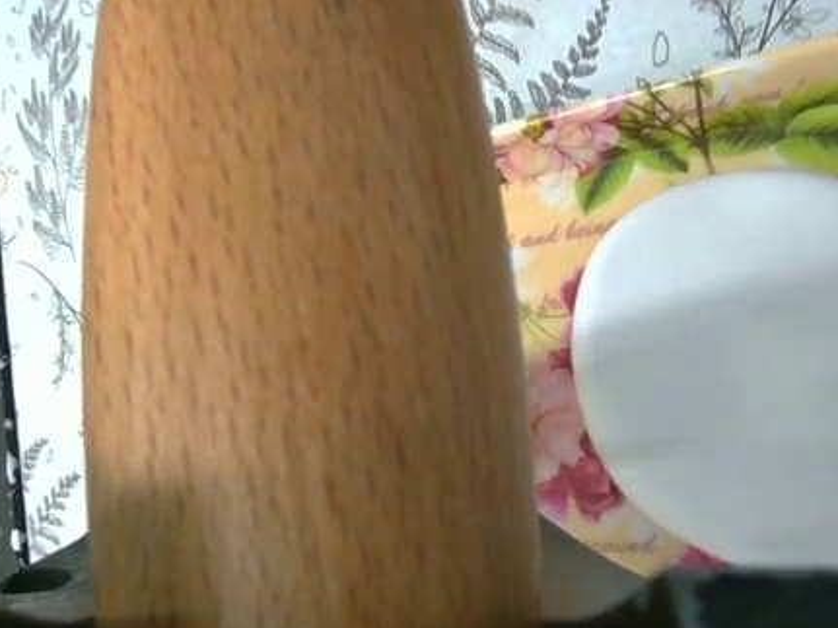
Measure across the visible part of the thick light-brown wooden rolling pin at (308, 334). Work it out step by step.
Actual size ≈ 3.3 cm
Edge pixels: (84, 347), (515, 322)
Size in the image = √((515 - 84)² + (347 - 322)²) = 432 px
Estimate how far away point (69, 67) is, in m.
0.309
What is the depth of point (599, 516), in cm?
19.5
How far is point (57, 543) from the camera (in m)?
0.288
